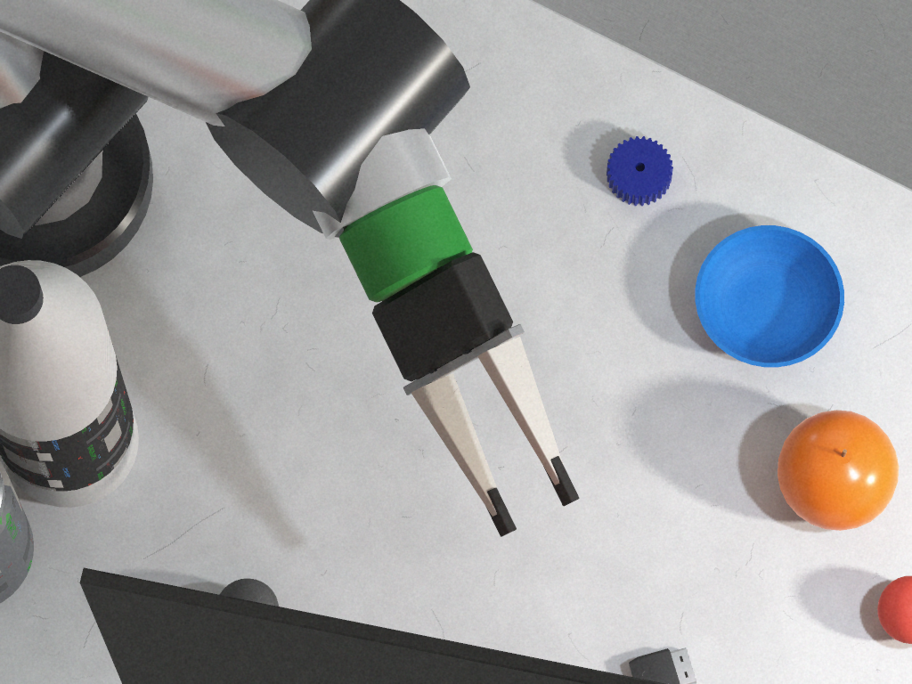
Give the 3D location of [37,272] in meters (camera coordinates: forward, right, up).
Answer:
(2.158, -0.240, 0.040)

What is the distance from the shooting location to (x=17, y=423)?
2.211 meters

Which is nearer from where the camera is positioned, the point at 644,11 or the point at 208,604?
the point at 208,604

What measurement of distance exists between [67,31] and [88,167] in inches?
8.01

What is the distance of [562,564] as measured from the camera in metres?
2.379

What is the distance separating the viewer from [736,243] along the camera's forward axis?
2.421 metres

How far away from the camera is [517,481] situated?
2396 millimetres

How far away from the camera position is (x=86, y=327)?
216.6cm

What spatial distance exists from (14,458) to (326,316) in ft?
0.789

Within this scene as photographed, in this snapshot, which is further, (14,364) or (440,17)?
(440,17)

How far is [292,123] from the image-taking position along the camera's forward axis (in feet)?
7.193

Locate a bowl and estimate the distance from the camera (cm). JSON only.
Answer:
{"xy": [769, 296], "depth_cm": 242.7}

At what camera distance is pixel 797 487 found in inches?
92.02

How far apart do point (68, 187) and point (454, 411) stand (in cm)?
28.5

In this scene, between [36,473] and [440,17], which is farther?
[440,17]

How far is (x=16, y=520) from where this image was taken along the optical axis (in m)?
2.289

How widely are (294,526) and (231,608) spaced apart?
0.512 meters

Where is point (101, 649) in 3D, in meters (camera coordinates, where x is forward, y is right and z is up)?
(2.364, -0.223, -0.193)
